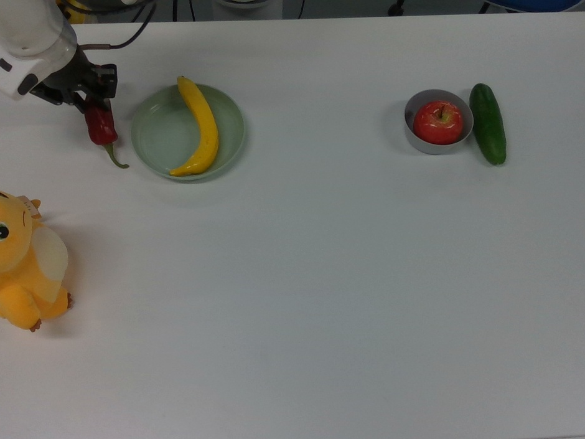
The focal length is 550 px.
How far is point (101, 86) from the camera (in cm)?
88.8
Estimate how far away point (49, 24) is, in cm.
68.8
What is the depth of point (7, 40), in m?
0.68
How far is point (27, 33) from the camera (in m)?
0.67
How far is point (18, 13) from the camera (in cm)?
63.4
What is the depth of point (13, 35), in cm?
66.0
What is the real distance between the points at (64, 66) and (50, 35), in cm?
7.1
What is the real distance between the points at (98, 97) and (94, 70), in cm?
6.2
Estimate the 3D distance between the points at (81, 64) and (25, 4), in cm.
16.2
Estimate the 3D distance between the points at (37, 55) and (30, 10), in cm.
7.4
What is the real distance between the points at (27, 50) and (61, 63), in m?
0.05
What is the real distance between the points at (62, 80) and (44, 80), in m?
0.03
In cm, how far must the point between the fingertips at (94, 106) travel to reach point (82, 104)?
1.9
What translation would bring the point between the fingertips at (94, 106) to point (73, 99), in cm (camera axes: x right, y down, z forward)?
-1.7, -0.1, -4.9
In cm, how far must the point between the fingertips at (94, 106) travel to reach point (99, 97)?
5.5
